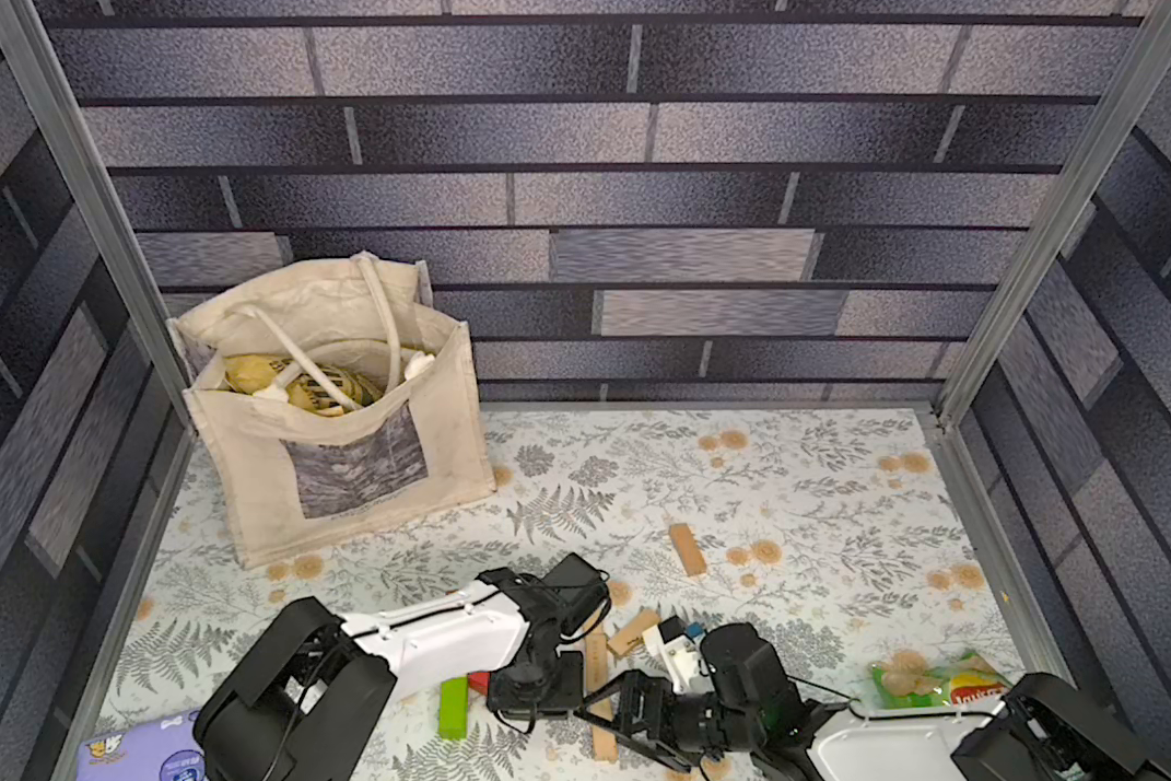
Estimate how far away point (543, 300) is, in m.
1.13
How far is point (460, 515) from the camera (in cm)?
110.6
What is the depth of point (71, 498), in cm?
94.9
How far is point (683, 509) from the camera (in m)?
1.12
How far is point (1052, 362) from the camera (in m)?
1.04
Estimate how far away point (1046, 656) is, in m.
1.02
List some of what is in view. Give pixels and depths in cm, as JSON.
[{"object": "green wooden block", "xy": [454, 694], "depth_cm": 91.4}, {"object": "natural block with engraved numbers", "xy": [598, 654], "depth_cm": 96.1}, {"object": "yellow items inside bag", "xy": [247, 374], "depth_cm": 92.3}, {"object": "green chips bag", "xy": [903, 679], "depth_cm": 88.0}, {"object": "rightmost natural wooden block", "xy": [687, 546], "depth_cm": 107.2}, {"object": "purple white small box", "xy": [125, 779], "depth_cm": 82.4}]
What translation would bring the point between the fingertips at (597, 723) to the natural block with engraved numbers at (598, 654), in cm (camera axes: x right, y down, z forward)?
0.9, -5.6, 9.1
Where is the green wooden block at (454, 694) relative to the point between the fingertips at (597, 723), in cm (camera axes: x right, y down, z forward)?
-16.2, -2.1, 4.4
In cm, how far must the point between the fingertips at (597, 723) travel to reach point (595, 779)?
6.4
